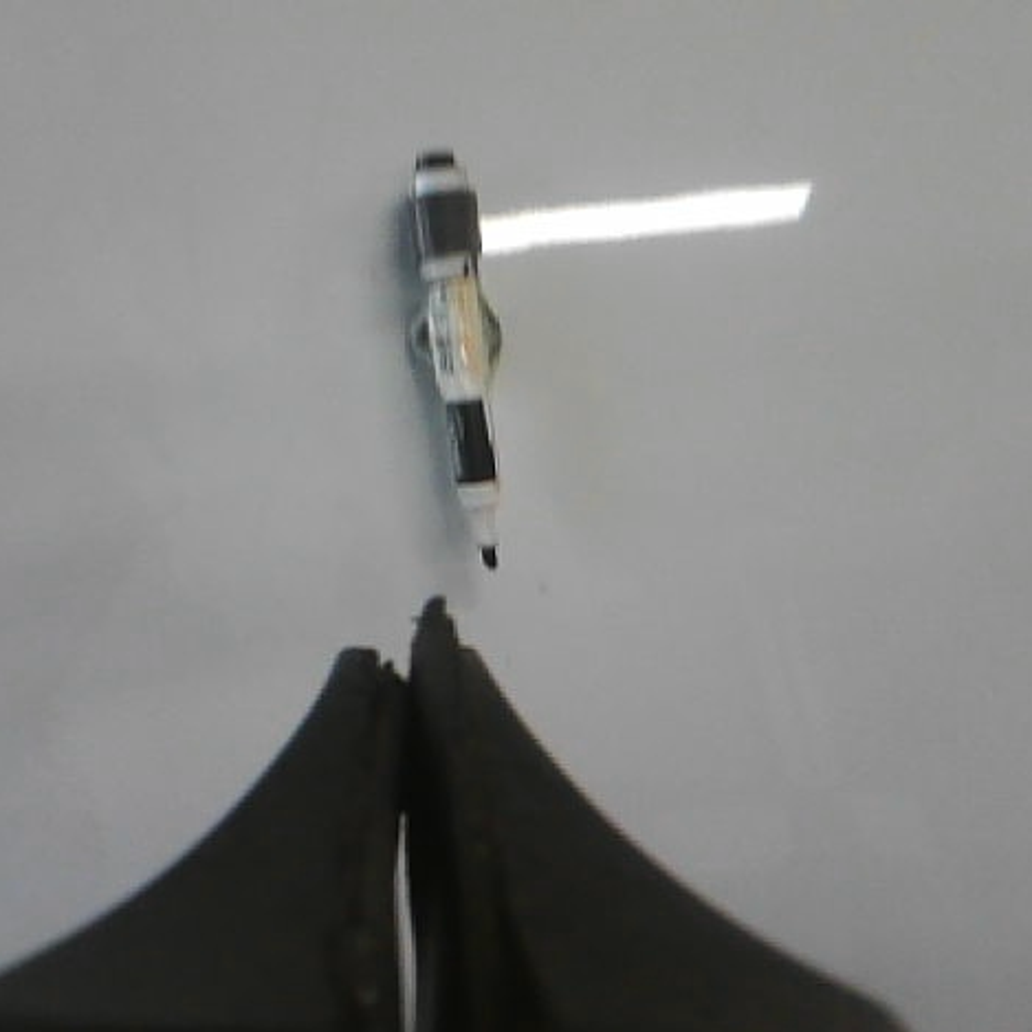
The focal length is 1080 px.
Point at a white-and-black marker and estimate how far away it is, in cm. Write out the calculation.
Location: (458, 328)
Edges: (453, 159), (459, 495)
Apparent size = √((459 - 453)² + (495 - 159)²) = 336 px
Actual size ≈ 10.7 cm
Distance from the camera = focal length · actual size / apparent size = 1080 · 10.7 / 336 = 34.4 cm
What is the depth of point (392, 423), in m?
0.371
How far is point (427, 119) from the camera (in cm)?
35.6
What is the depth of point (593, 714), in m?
0.389
